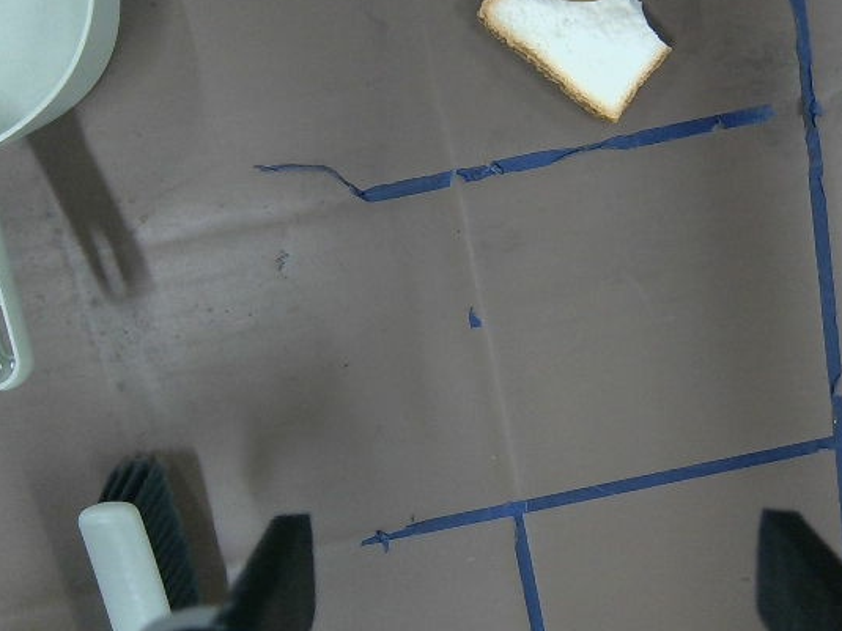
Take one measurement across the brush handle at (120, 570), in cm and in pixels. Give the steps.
Real size ≈ 3.5 cm
Opposite edges: (97, 578), (154, 560)
Size in pixels = √((154 - 97)² + (578 - 560)²) = 60 px
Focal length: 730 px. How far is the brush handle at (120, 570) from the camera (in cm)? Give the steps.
Distance from the camera = focal length · real size / size in pixels = 730 · 3.5 / 60 = 42.6 cm
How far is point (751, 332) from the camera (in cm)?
50.3
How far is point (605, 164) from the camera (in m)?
0.476
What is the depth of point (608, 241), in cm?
48.6
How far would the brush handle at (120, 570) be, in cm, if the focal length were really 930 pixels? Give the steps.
Distance from the camera = focal length · real size / size in pixels = 930 · 3.5 / 60 = 54.2 cm
